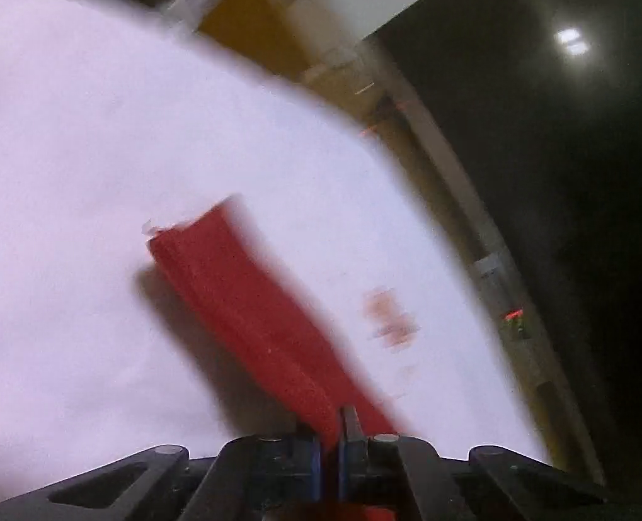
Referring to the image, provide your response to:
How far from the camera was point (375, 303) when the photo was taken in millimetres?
213

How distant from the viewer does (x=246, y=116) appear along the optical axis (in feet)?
0.69

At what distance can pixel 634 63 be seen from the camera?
2.173ft

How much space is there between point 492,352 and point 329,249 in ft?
0.63

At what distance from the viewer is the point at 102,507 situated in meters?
0.07

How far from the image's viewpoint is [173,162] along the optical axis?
151 mm

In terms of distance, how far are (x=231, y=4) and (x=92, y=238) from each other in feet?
3.37

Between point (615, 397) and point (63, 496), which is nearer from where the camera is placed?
point (63, 496)

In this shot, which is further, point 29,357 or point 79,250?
point 79,250

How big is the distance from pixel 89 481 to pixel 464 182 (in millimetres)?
861

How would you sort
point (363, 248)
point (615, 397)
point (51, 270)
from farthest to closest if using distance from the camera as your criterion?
point (615, 397) → point (363, 248) → point (51, 270)

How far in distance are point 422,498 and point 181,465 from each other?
0.157 feet

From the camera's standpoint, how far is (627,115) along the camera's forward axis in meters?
0.68

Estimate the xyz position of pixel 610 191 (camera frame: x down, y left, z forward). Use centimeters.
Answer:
(-13.1, -50.3, 70.9)

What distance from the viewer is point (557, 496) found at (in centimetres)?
7.2

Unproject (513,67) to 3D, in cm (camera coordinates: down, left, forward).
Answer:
(-37.0, -35.7, 78.6)

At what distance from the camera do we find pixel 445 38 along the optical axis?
851 mm

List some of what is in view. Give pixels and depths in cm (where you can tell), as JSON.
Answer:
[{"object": "red garment", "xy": [256, 321]}, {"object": "pale floral bedsheet", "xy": [11, 151], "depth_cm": 10.0}]
